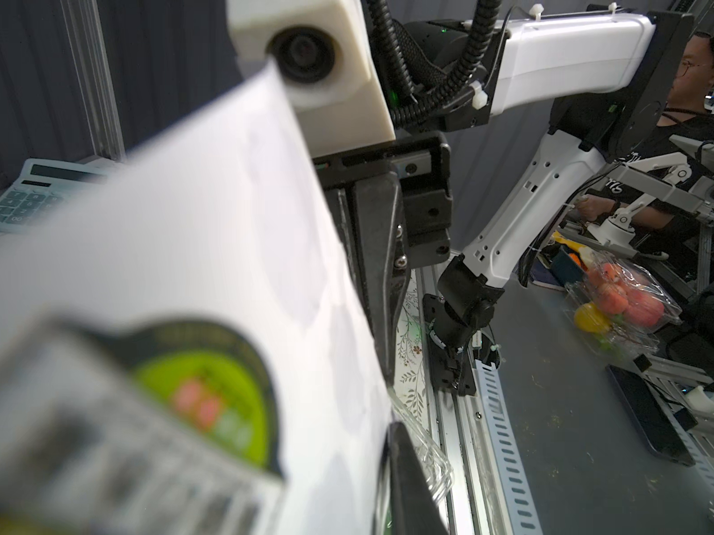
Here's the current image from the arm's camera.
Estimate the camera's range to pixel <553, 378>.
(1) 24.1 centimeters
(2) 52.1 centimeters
(2)
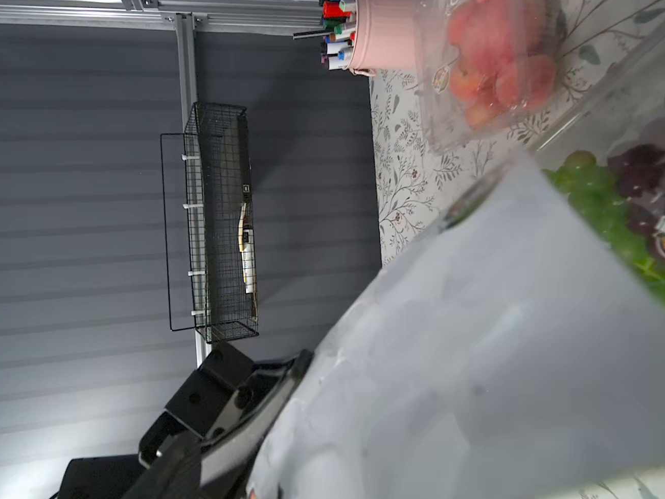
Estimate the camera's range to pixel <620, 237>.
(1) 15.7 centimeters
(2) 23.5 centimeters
(2)
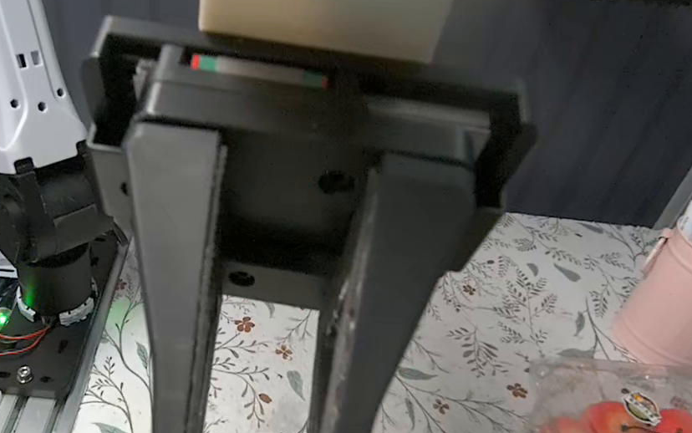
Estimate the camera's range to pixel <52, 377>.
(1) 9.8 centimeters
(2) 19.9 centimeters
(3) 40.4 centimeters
(3)
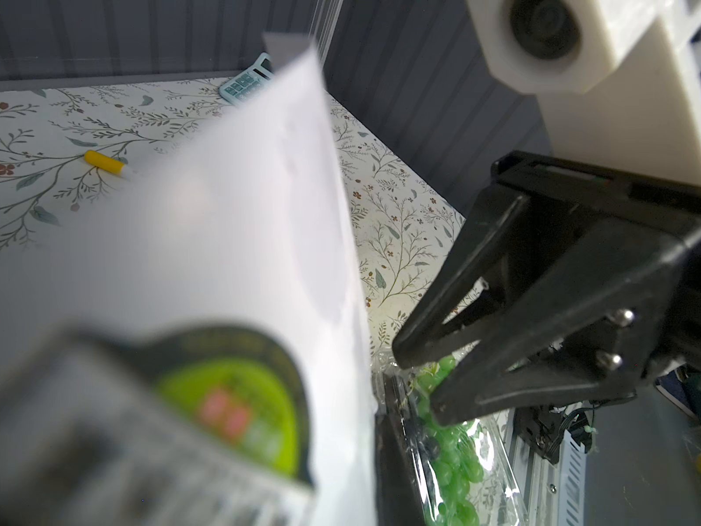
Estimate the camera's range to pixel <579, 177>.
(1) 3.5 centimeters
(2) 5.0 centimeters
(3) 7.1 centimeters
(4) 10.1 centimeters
(4)
